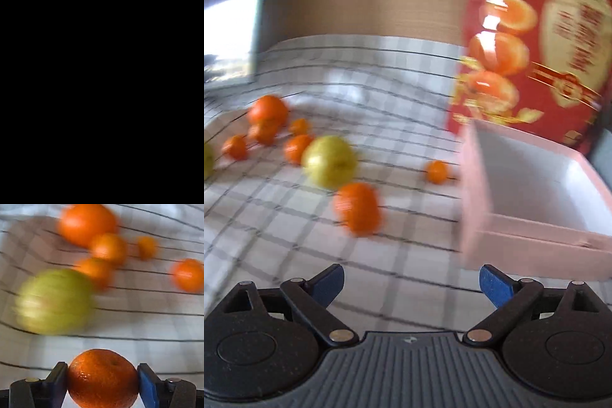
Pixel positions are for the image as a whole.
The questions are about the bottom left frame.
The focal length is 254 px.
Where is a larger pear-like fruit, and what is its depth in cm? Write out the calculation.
Pixel: (54, 301)
Edge pixels: (53, 269), (55, 335)
Size in the image = sqrt((55 - 53)^2 + (335 - 269)^2) = 66 px
Physical size ≈ 5.6 cm
Distance = focal length * physical size / size in the image = 254 * 5.6 / 66 = 21.6 cm
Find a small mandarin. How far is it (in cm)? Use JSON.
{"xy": [102, 381], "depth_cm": 12.5}
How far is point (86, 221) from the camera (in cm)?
31.1
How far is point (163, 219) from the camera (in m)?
0.40
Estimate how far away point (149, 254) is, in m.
0.34
